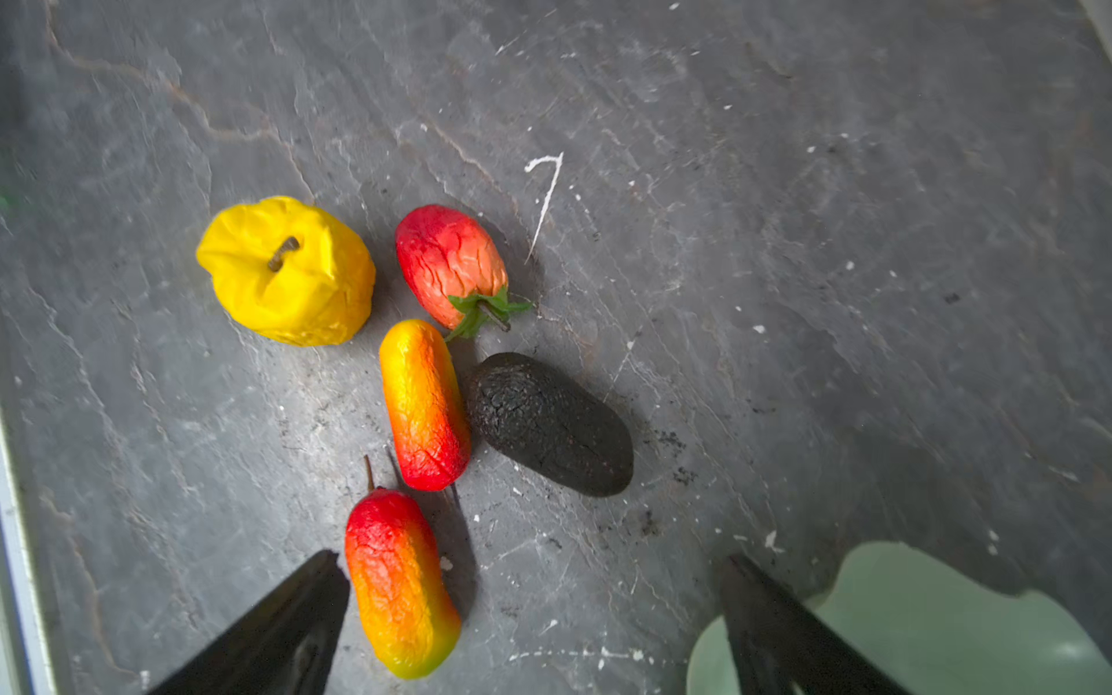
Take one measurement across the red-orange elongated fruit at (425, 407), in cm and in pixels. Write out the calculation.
Physical size ≈ 8.0 cm
Edges: (407, 320), (442, 488)
Apparent size = √((442 − 407)² + (488 − 320)²) = 172 px
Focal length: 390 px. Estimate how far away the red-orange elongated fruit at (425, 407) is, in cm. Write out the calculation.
Depth = focal length × physical size / apparent size = 390 × 8.0 / 172 = 18.1 cm
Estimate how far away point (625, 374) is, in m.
0.223
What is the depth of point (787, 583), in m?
0.212
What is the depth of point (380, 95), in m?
0.241
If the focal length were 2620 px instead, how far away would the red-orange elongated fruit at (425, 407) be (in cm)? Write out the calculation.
Depth = focal length × physical size / apparent size = 2620 × 8.0 / 172 = 121.9 cm
